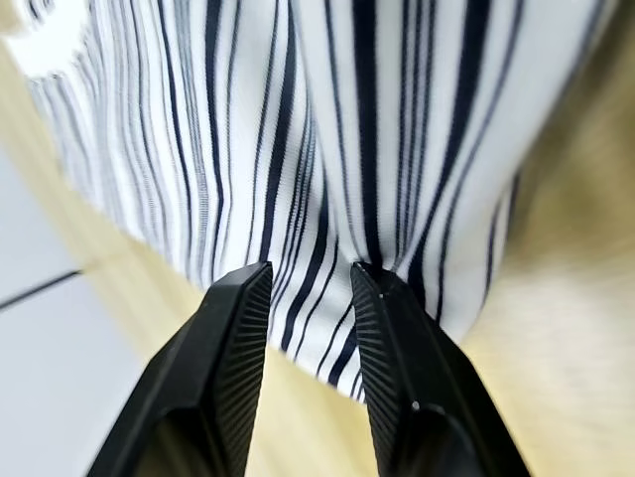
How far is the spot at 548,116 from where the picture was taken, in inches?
about 2.6 inches
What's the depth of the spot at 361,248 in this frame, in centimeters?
about 9.4 centimeters
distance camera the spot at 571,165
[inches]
about 2.7 inches
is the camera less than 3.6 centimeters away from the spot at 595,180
no
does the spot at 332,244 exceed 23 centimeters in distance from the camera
no
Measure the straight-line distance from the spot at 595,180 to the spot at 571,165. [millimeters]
about 6 millimeters
